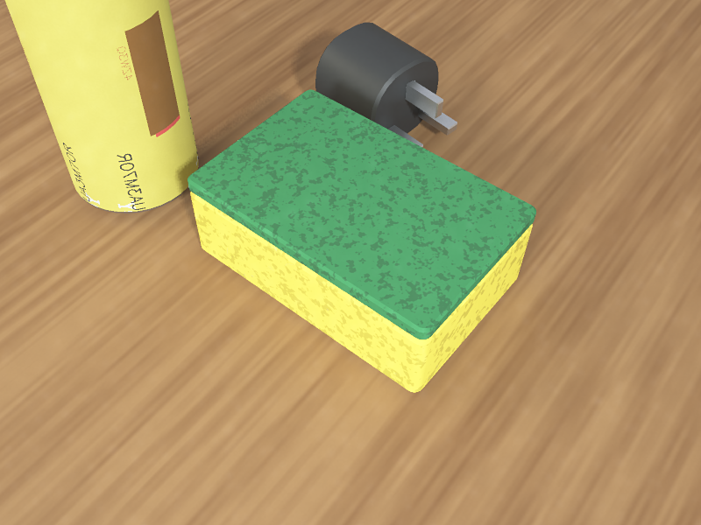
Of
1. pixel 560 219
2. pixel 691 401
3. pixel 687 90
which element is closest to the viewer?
pixel 691 401

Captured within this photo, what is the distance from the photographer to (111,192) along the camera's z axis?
0.300 meters

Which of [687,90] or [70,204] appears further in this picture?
[687,90]

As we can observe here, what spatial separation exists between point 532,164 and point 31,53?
207 millimetres

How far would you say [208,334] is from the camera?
277 mm

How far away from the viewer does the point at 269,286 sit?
28.2 cm

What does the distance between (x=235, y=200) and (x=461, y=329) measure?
9.1cm

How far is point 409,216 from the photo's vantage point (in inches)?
10.33

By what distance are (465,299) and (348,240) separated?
4.4cm

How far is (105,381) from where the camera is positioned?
264mm

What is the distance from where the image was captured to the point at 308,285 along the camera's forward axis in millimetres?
261

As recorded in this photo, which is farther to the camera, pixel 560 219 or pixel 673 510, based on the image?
pixel 560 219

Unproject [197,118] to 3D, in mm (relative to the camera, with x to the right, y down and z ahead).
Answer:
(-71, -67, 354)

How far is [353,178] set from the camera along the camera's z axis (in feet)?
0.899

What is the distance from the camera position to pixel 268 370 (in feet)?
0.878

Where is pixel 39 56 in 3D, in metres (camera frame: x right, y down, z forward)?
(-0.105, -0.070, 0.256)

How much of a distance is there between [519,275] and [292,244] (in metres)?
0.096
